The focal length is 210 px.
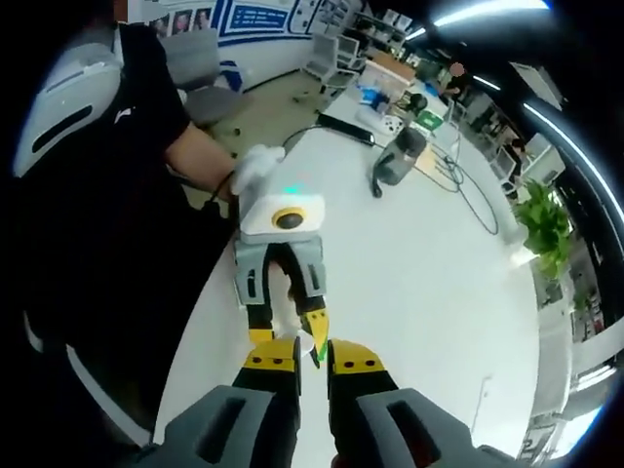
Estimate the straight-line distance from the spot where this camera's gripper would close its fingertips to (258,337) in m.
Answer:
0.074

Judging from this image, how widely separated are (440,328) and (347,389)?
1.096ft

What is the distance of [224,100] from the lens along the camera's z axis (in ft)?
3.469

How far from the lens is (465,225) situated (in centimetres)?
50.7

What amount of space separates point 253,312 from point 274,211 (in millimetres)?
89

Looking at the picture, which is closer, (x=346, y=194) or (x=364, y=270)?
(x=364, y=270)

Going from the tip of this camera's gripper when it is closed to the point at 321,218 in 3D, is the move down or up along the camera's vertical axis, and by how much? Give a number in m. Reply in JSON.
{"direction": "up", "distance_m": 0.075}

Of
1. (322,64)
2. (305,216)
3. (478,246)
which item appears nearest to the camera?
(305,216)

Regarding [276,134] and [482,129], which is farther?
[482,129]

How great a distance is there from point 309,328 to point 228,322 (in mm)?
104

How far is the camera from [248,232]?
0.173m

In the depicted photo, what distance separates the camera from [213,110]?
0.983 metres

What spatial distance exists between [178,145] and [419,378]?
21.87 inches

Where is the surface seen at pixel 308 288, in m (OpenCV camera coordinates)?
(-0.012, 0.045, 0.193)

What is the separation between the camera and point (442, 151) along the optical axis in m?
0.747

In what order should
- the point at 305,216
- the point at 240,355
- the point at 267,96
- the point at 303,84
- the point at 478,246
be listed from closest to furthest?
the point at 305,216
the point at 240,355
the point at 478,246
the point at 267,96
the point at 303,84

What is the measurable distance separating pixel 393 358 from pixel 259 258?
23.4 centimetres

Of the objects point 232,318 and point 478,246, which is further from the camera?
point 478,246

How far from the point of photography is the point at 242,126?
1.582 m

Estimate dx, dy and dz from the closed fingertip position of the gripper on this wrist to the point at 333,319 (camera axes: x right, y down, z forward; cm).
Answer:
(0.5, 4.7, 13.0)

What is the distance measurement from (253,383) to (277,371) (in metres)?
0.012

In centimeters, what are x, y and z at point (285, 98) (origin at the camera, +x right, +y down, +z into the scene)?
(-44.7, -175.1, 208.4)

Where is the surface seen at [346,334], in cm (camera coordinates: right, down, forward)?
(3.3, 12.4, 25.3)

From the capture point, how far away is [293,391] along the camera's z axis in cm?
6.2

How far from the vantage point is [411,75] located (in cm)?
70.7

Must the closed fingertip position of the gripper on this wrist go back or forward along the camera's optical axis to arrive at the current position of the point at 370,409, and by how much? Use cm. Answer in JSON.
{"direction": "back", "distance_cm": 7.9}

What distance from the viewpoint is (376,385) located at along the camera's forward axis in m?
0.064
